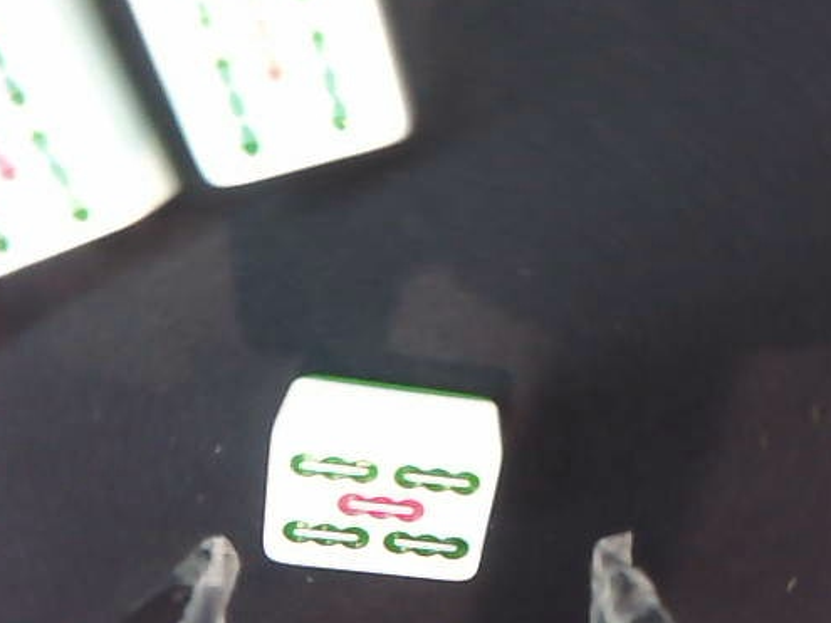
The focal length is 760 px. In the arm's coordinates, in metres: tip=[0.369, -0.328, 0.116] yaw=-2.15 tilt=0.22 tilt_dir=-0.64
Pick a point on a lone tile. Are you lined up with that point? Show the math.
Lone tile: at (385, 477)
Going straight down, the gripper lands at: (431, 358)
Gap right in the picture: about -0.007 m
Gap up in the picture: about -0.017 m
Picture right, in the arm's axes = (cos(yaw), sin(yaw)) = (cos(-2.15), sin(-2.15)) = (-0.547, -0.837)
Picture up, in the arm's axes = (-sin(yaw), cos(yaw)) = (0.837, -0.547)
Move = gap right * picture right + gap up * picture up = -0.007 * (-0.547, -0.837) + (-0.017) * (0.837, -0.547) = (-0.010, 0.015) m
New position = tip + move = (0.369, -0.328) + (-0.010, 0.015) = (0.359, -0.313) m
Distance to move = sqrt((-0.010)^2 + 0.015^2) = 0.018 m
Lined up (within 0.02 m)? 0.018 < 0.02, so yes
